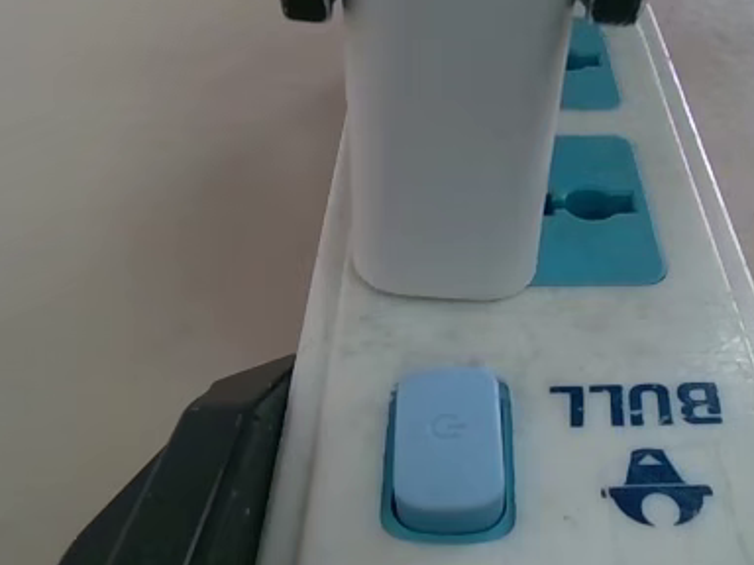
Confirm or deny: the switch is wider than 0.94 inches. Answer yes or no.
No
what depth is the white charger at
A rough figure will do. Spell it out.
Three inches
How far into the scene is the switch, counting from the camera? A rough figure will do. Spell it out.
Three inches
